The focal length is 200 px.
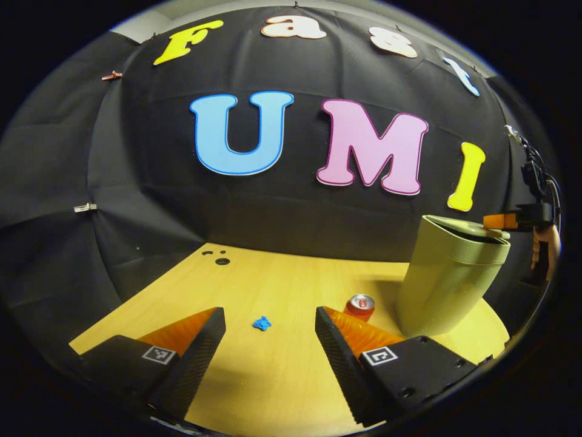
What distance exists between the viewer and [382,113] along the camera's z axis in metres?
0.46

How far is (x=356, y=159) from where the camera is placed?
537mm

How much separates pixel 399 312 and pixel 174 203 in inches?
33.50

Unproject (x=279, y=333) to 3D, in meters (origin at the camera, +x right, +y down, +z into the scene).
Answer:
(-0.017, 0.278, 0.347)

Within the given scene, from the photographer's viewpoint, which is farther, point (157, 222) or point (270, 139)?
point (157, 222)

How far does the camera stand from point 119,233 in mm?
534

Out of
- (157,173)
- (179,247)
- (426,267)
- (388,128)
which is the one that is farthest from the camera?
(179,247)

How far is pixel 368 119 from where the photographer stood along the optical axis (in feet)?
1.57

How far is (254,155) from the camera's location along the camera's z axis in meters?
0.56

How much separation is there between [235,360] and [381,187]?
24.93 inches

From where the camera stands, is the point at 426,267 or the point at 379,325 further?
the point at 379,325

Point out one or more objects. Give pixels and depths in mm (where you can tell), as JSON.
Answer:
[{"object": "small blue paper wad", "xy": [262, 322], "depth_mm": 358}, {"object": "tall green bin", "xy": [445, 284]}, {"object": "black cloth wall", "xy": [152, 195], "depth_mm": 626}, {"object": "red can", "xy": [361, 306], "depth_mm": 324}]

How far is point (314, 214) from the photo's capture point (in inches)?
24.77

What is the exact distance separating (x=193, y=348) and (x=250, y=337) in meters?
0.32

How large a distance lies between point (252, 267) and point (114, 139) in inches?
30.89

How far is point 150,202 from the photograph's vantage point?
2.055 feet

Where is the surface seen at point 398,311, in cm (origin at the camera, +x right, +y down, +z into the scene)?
(29.6, 27.3, 40.7)

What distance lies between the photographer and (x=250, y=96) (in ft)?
1.58
